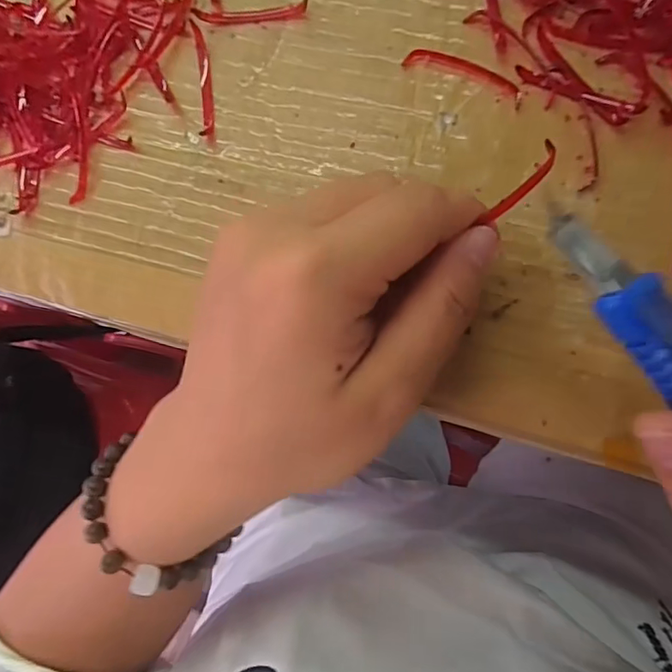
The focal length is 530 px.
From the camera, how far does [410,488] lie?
416 millimetres

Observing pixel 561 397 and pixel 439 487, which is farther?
pixel 439 487

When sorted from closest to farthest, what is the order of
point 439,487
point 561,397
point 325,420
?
point 325,420, point 561,397, point 439,487

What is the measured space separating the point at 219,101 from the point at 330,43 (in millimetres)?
48

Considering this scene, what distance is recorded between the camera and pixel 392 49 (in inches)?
7.78

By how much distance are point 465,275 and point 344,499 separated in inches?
11.75

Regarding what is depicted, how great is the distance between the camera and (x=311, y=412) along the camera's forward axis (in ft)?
0.439

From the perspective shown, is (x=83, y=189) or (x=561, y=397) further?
(x=83, y=189)

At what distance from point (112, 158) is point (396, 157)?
0.111 metres

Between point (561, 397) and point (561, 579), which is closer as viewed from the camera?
point (561, 397)

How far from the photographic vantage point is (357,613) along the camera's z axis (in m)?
0.229

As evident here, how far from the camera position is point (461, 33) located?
0.635 feet

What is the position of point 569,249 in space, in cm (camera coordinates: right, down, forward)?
(8.1, -3.0, 18.3)

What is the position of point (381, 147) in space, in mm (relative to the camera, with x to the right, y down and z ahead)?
(17, -69, 193)

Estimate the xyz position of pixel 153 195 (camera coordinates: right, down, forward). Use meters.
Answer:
(-0.071, -0.055, 0.204)

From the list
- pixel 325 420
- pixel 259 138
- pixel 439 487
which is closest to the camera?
pixel 325 420

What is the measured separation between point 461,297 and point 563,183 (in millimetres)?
76

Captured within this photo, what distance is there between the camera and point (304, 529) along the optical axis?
0.398 m

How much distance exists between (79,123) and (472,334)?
173 mm

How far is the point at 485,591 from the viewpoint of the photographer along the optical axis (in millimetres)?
260

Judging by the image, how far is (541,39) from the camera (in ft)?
0.610

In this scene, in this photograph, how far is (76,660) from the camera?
0.734 ft

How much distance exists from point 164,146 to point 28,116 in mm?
56
